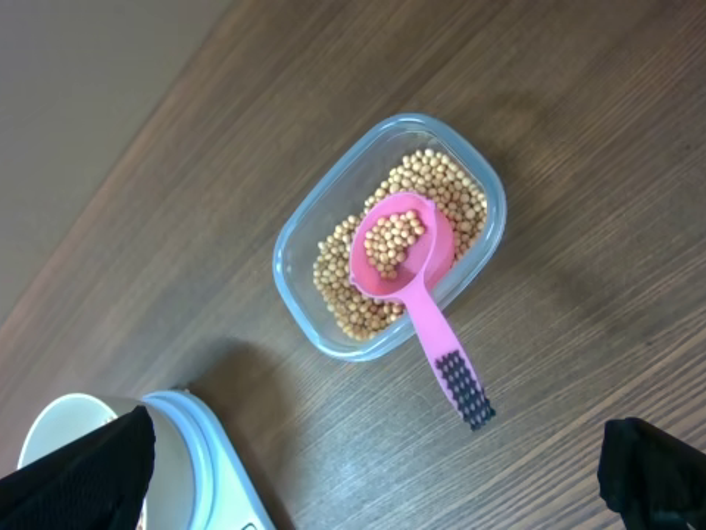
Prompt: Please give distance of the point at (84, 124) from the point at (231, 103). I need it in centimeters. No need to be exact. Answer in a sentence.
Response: A string stretched from the point at (84, 124) to the point at (231, 103) would measure 17 centimetres.

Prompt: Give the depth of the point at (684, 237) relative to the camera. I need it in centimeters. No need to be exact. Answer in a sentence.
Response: The camera is separated from the point at (684, 237) by 28 centimetres.

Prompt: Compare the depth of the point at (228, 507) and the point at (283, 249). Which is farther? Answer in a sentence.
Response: Between the point at (228, 507) and the point at (283, 249), the one lying at greater depth is the point at (228, 507).

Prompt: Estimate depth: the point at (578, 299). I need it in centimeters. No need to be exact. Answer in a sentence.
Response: Measured from the camera, the point at (578, 299) is 30 centimetres away.

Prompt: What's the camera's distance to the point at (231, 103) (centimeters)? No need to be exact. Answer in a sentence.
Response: From the lens, the point at (231, 103) is about 49 centimetres away.

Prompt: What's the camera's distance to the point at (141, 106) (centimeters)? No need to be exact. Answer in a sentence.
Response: In this image, the depth of the point at (141, 106) is roughly 54 centimetres.

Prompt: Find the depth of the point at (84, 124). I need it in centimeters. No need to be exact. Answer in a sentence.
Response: The distance between the lens and the point at (84, 124) is 52 centimetres.

